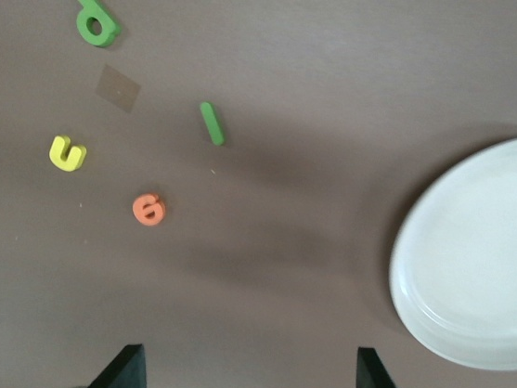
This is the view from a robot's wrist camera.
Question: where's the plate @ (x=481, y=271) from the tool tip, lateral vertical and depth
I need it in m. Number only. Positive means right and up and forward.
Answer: (0.18, 0.01, 0.13)

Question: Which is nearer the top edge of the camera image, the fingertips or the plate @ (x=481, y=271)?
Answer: the plate @ (x=481, y=271)

